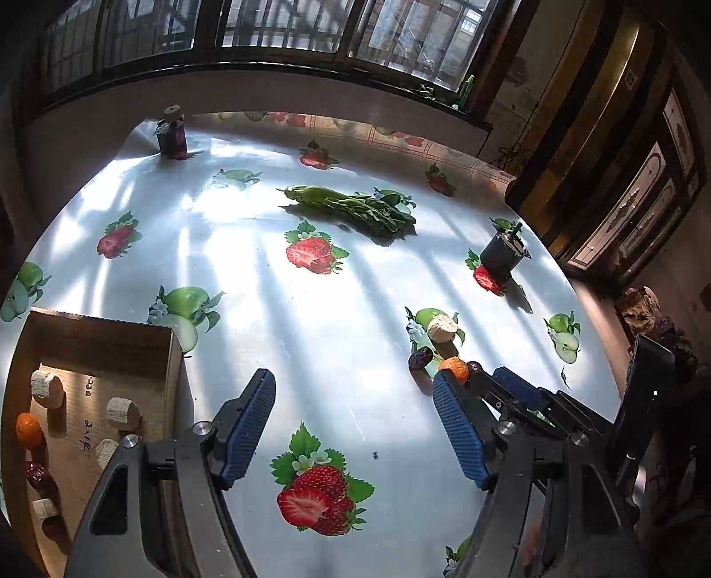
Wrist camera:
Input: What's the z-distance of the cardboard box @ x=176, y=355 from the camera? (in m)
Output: 0.180 metres
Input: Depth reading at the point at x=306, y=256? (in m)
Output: 0.310 metres
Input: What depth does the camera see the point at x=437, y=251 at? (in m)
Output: 0.387 metres
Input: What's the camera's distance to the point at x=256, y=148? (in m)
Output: 0.447 metres
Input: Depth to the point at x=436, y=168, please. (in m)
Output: 0.538 metres
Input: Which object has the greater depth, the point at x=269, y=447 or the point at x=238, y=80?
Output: The point at x=238, y=80
